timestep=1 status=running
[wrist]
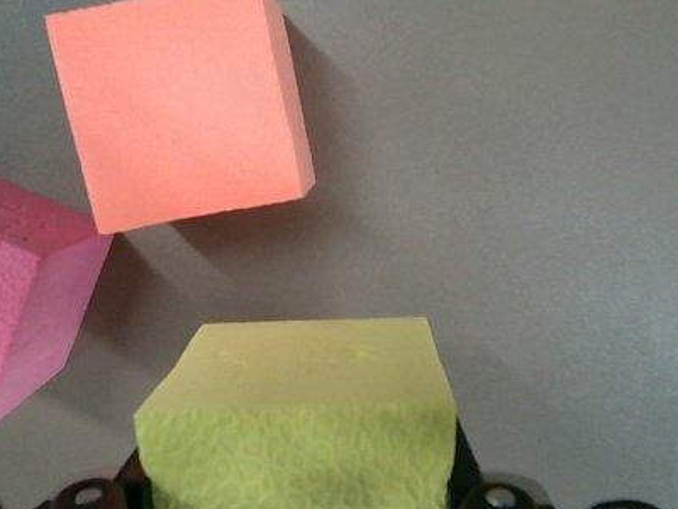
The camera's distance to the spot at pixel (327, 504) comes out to 5.2 inches.
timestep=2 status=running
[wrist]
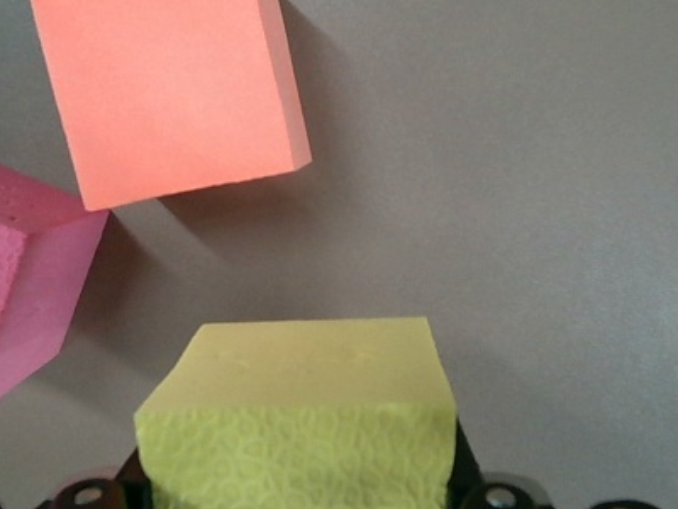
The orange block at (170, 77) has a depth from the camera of 6.8 inches.
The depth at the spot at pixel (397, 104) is 9.0 inches.
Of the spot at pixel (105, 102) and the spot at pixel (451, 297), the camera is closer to the spot at pixel (105, 102).
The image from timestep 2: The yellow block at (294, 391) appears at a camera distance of 5.1 inches.
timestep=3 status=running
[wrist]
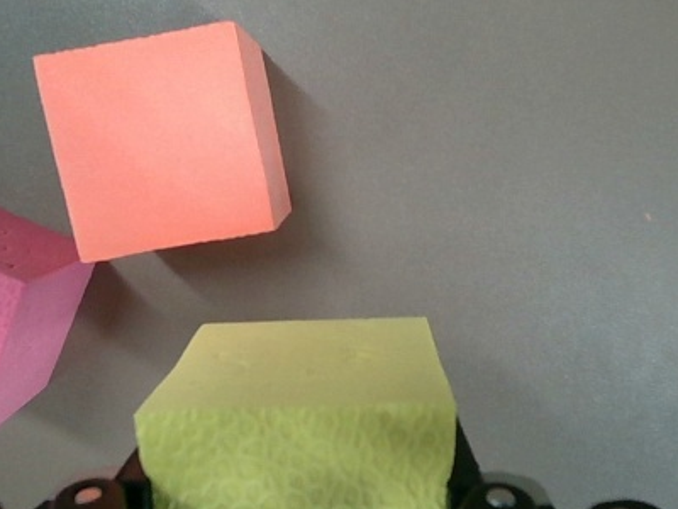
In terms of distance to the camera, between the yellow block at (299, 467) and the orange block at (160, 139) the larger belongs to the orange block.
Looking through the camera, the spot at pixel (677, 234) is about 9.9 inches away.
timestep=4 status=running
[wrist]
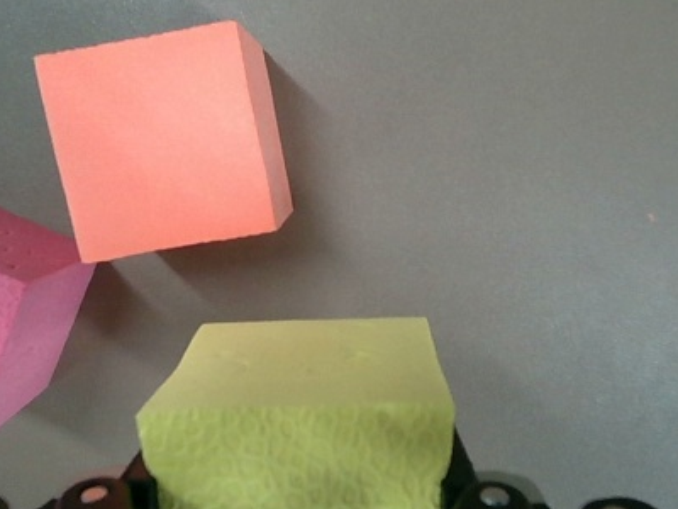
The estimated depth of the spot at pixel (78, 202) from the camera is 7.6 inches.
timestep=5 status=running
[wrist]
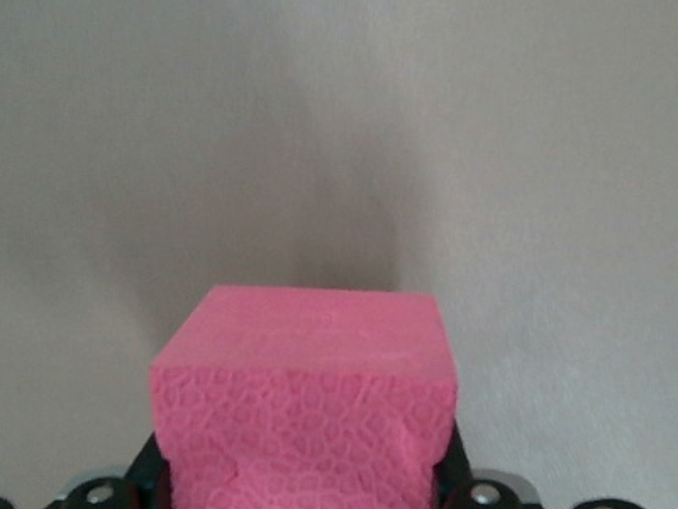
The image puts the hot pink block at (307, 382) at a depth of 4.9 inches.
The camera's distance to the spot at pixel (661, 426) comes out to 8.2 inches.
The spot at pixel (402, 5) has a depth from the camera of 7.4 inches.
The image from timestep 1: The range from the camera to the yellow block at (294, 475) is 5.1 inches.
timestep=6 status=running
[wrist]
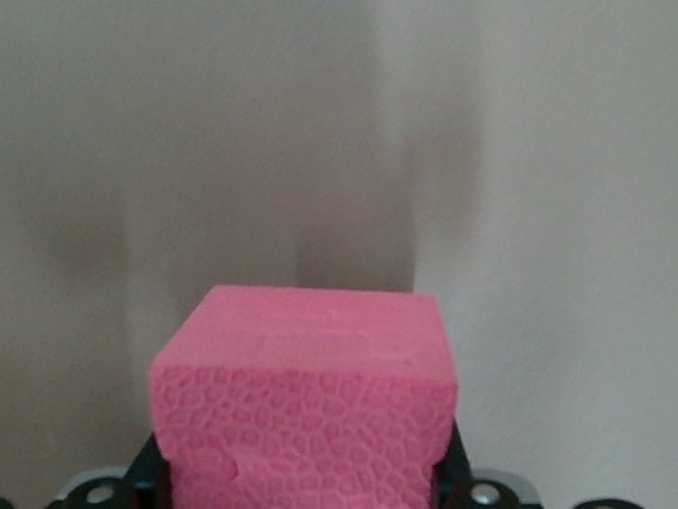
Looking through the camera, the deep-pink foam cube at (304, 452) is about 5.0 inches away.
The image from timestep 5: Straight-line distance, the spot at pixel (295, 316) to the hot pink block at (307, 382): 1.2 inches.
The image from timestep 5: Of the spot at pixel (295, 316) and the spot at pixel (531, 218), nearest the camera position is the spot at pixel (295, 316).
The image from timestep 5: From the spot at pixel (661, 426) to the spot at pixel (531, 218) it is 3.1 inches.
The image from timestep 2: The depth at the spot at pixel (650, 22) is 8.7 inches.
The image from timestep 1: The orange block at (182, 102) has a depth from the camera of 7.0 inches.
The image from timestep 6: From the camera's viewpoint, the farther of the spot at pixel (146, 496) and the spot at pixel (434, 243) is the spot at pixel (434, 243).
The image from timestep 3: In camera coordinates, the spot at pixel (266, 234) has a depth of 10.0 inches.
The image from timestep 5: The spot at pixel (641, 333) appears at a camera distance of 8.0 inches.
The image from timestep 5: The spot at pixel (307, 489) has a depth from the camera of 5.1 inches.
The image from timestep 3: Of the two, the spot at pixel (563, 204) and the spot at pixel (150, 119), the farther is the spot at pixel (563, 204).
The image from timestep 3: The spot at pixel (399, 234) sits 9.9 inches from the camera.
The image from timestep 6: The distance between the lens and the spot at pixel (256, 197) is 7.6 inches.
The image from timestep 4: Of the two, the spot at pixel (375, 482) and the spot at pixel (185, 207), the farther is the spot at pixel (185, 207).
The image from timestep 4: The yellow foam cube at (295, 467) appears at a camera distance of 4.9 inches.
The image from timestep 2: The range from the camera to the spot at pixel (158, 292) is 9.6 inches.
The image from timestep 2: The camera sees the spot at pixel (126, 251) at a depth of 9.6 inches.
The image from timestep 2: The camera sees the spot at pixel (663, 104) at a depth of 8.8 inches.
